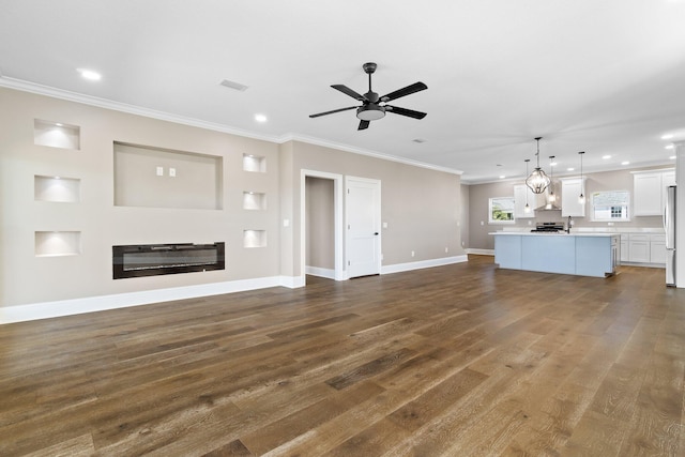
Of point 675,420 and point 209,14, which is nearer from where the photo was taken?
point 675,420

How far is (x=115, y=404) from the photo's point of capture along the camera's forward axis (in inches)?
79.0

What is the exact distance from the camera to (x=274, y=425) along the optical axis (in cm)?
177

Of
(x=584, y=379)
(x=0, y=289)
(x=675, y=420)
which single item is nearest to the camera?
(x=675, y=420)

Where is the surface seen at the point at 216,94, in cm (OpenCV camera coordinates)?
(-159, -170, 408)

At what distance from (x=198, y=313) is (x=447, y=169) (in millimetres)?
7555

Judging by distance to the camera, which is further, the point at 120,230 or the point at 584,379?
the point at 120,230

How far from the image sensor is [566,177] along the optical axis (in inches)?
383

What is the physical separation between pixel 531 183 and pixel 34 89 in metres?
7.80

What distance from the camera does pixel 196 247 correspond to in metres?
5.08

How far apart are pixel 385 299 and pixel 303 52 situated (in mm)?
3432

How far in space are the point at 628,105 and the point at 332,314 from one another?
4928 millimetres

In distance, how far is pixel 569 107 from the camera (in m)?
4.50

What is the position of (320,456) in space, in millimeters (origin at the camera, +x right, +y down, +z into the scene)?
(-104, 1081, 1526)

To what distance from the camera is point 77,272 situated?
4.11 meters

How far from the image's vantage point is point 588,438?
64.9 inches

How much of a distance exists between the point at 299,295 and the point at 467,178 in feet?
27.1

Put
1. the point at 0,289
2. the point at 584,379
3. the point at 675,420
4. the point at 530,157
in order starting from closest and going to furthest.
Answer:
the point at 675,420
the point at 584,379
the point at 0,289
the point at 530,157

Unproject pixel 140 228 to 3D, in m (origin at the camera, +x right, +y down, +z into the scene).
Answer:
(-2.87, 0.00, 4.58)

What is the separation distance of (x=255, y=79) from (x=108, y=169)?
2.43 m

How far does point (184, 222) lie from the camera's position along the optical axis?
16.3 feet

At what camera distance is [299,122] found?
5.15 m

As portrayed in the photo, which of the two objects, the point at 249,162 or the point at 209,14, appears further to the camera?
the point at 249,162
